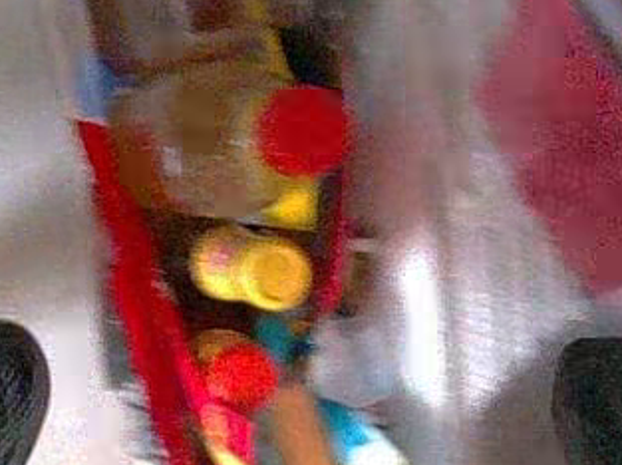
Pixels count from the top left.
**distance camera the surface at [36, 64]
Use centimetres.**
58.7cm

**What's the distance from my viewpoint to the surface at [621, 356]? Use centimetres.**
9.3cm

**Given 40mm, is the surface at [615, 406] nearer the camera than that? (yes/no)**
no

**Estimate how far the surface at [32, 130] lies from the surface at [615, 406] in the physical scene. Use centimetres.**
57.6cm

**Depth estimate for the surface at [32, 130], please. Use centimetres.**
60.2cm

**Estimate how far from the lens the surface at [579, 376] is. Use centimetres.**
9.7cm

